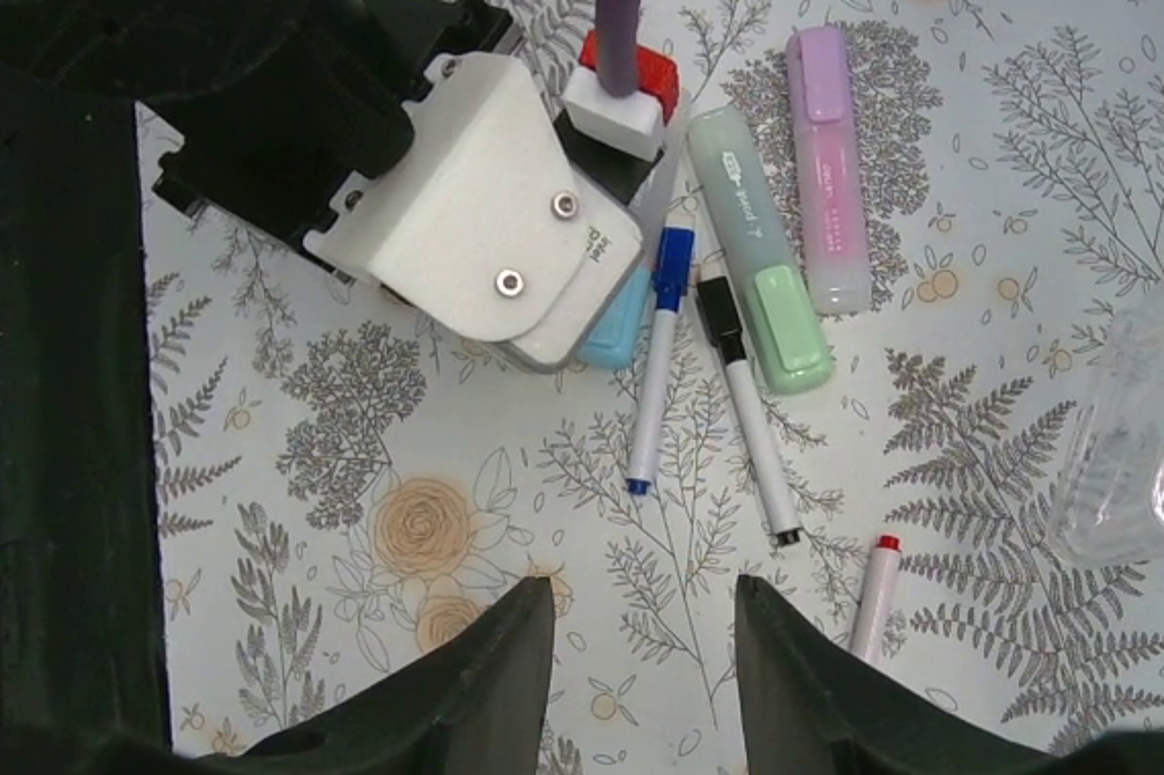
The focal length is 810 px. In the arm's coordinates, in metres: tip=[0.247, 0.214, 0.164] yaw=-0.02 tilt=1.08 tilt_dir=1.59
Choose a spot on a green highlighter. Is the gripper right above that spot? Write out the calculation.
Green highlighter: pixel (792, 350)
Where the gripper would land: (676, 628)
Error right in the image ≈ 0.043 m
Error up in the image ≈ 0.100 m
Image right, in the arm's axes = (cos(yaw), sin(yaw)) = (cos(-0.02), sin(-0.02)) = (1.000, -0.020)
Image up, in the arm's axes = (-sin(yaw), cos(yaw)) = (0.020, 1.000)
Move = error right × image right + error up × image up = 0.043 × (1.000, -0.020) + 0.100 × (0.020, 1.000) = (0.045, 0.099) m
Goal = tip + move = (0.247, 0.214) + (0.045, 0.099) = (0.292, 0.313) m
Distance to move = √(0.045² + 0.099²) = 0.109 m
Lined up (within 0.02 m)? 0.109 ≥ 0.02, so no
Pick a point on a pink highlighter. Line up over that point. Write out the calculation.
Pink highlighter: pixel (837, 254)
Where the gripper would land: (676, 628)
Error right in the image ≈ 0.061 m
Error up in the image ≈ 0.138 m
Image right, in the arm's axes = (cos(yaw), sin(yaw)) = (cos(-0.02), sin(-0.02)) = (1.000, -0.020)
Image up, in the arm's axes = (-sin(yaw), cos(yaw)) = (0.020, 1.000)
Move = error right × image right + error up × image up = 0.061 × (1.000, -0.020) + 0.138 × (0.020, 1.000) = (0.064, 0.137) m
Goal = tip + move = (0.247, 0.214) + (0.064, 0.137) = (0.311, 0.351) m
Distance to move = √(0.064² + 0.137²) = 0.151 m
Lined up before the move (within 0.02 m)? 0.151 ≥ 0.02, so no
